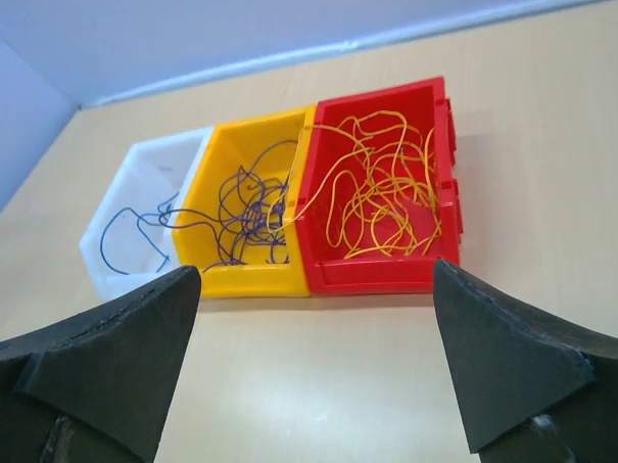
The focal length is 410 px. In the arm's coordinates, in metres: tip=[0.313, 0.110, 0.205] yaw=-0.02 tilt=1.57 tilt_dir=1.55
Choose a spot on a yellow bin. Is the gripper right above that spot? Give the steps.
Yellow bin: at (237, 143)
Where the gripper would land: (418, 405)
Offset right in the image ≈ -0.138 m
Offset up in the image ≈ 0.255 m
Image right, in the arm's axes = (cos(yaw), sin(yaw)) = (cos(-0.02), sin(-0.02)) = (1.000, -0.020)
Image up, in the arm's axes = (-sin(yaw), cos(yaw)) = (0.020, 1.000)
Move = offset right * image right + offset up * image up = -0.138 * (1.000, -0.020) + 0.255 * (0.020, 1.000) = (-0.133, 0.258) m
Goal = tip + move = (0.313, 0.110) + (-0.133, 0.258) = (0.180, 0.368) m
Length of the move = sqrt((-0.133)^2 + 0.258^2) = 0.290 m
Lined up (within 0.02 m)? 0.290 >= 0.02, so no
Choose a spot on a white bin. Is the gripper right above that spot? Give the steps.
White bin: at (155, 174)
Where the gripper would land: (418, 405)
Offset right in the image ≈ -0.268 m
Offset up in the image ≈ 0.277 m
Image right, in the arm's axes = (cos(yaw), sin(yaw)) = (cos(-0.02), sin(-0.02)) = (1.000, -0.020)
Image up, in the arm's axes = (-sin(yaw), cos(yaw)) = (0.020, 1.000)
Move = offset right * image right + offset up * image up = -0.268 * (1.000, -0.020) + 0.277 * (0.020, 1.000) = (-0.262, 0.282) m
Goal = tip + move = (0.313, 0.110) + (-0.262, 0.282) = (0.051, 0.392) m
Length of the move = sqrt((-0.262)^2 + 0.282^2) = 0.385 m
Lined up (within 0.02 m)? 0.385 >= 0.02, so no
